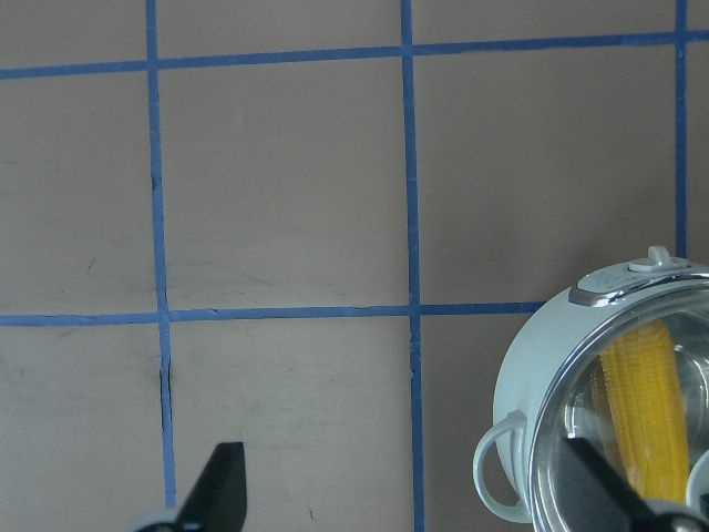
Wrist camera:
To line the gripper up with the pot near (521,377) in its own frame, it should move 4.3 in to the right and 1.9 in down.
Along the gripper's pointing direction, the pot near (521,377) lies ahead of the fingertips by 8.6 in.
